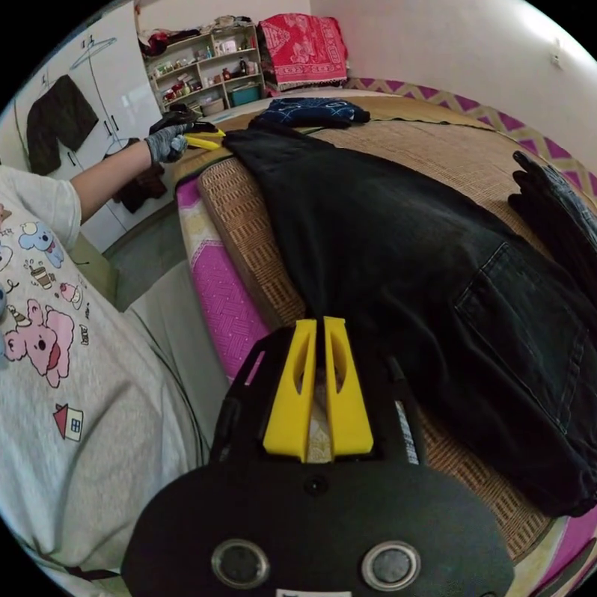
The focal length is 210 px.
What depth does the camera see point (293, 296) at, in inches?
10.0
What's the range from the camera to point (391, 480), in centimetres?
3.7
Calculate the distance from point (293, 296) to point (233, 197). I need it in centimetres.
29.6
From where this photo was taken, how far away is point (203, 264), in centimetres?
34.4
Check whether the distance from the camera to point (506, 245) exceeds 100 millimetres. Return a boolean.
True
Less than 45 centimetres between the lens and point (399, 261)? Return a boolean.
True
